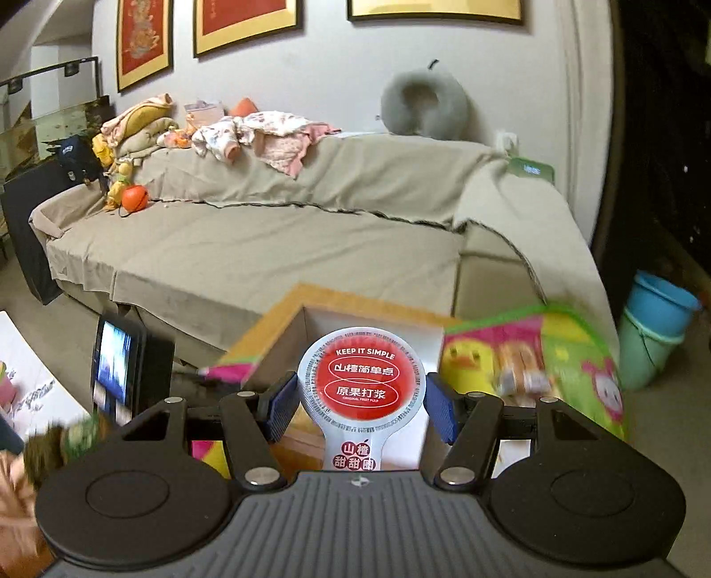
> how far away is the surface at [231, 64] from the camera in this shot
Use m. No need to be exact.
Depth: 1.24m.
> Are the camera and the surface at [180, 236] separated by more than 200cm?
no
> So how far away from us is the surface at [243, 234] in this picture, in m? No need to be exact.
1.00m or so.
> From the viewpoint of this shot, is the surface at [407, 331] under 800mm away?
yes
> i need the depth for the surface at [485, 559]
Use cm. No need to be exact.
Approximately 4cm.
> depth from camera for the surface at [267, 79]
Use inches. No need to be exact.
Approximately 49in.
